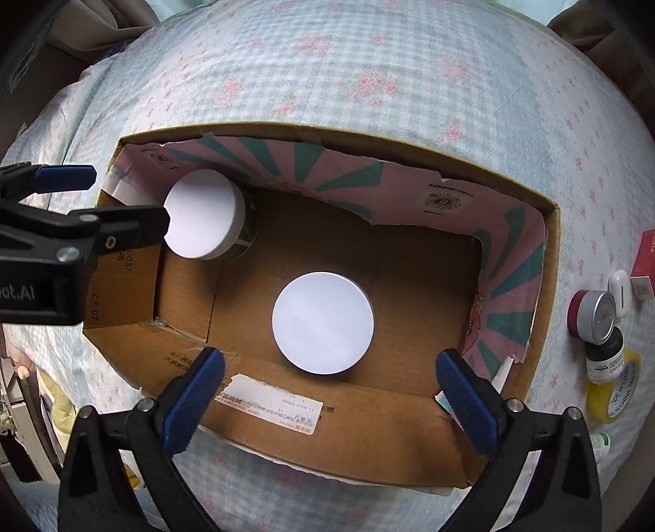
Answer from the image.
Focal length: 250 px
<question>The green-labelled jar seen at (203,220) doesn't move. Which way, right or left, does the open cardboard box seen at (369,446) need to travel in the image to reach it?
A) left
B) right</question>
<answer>A)</answer>
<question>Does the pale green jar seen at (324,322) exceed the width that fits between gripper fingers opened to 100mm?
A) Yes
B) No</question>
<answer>B)</answer>
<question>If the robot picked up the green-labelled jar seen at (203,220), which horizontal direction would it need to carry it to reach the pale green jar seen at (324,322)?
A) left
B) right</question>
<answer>B)</answer>
